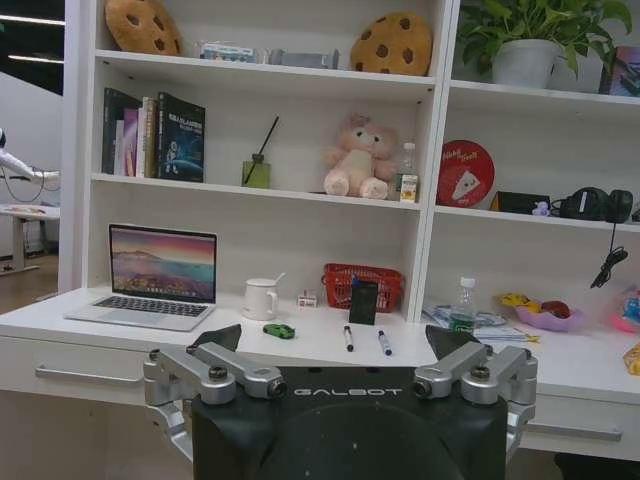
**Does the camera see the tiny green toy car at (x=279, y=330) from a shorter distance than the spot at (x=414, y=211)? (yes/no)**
Yes.

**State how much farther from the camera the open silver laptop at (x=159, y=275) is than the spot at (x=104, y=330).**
Approx. 22.7 cm.

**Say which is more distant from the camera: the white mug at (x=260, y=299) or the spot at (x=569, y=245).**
The spot at (x=569, y=245).

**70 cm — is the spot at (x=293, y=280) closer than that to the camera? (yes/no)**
No.

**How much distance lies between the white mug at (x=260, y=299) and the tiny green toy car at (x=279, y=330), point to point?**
Approx. 13.4 cm.

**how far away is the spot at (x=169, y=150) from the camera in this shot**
Approx. 119.2 cm.

